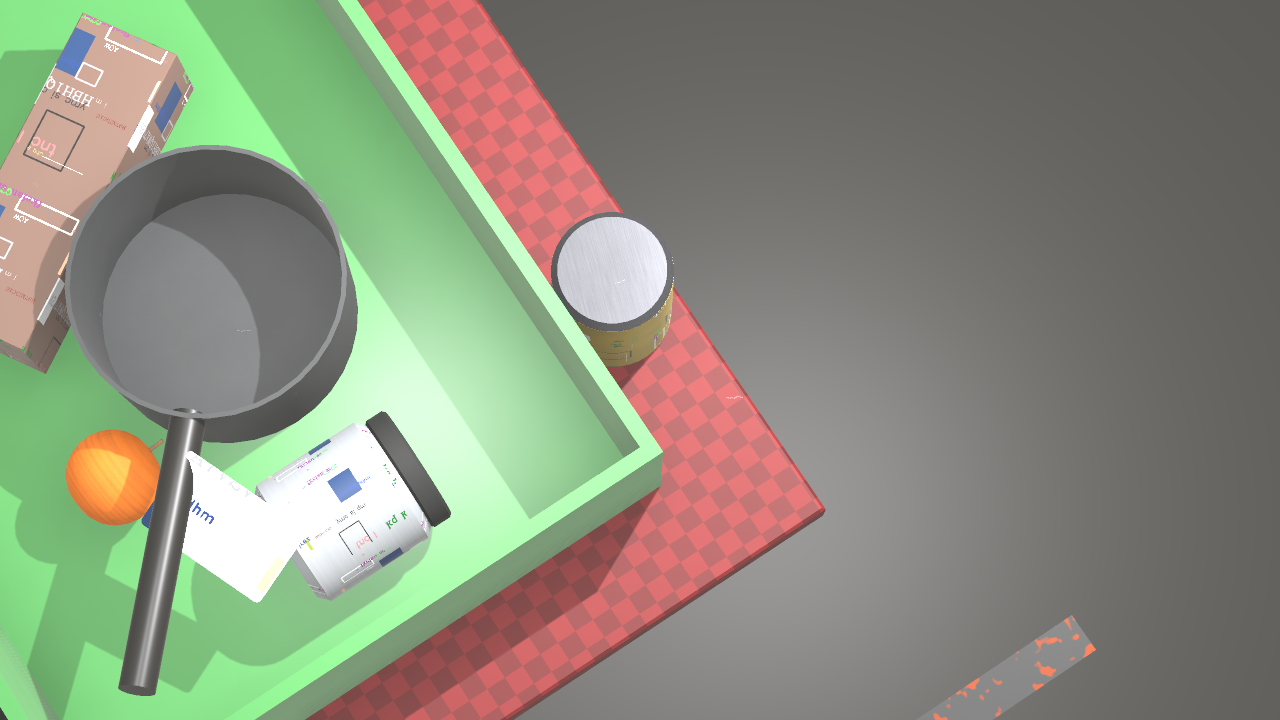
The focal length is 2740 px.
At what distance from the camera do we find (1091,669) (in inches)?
93.77

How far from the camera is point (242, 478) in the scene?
172.0 centimetres

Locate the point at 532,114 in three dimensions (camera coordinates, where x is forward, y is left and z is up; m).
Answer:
(1.774, 0.070, 0.159)

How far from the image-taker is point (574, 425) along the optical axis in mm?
1728

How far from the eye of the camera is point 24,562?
1708 mm

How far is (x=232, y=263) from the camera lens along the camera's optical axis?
5.725ft

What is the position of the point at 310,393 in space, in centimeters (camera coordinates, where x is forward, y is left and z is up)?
(168.6, 20.3, -2.1)

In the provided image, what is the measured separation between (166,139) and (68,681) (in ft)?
1.153

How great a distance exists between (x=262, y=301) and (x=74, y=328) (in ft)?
0.460

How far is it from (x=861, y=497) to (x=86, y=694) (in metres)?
0.904

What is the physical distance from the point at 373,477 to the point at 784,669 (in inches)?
32.40

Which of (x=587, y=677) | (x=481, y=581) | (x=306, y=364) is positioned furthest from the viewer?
(x=587, y=677)

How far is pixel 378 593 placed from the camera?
5.593 ft

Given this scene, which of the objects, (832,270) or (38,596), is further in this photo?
(832,270)

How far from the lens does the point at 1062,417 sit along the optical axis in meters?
2.429

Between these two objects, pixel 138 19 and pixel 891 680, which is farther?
pixel 891 680

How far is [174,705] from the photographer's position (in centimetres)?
169.0
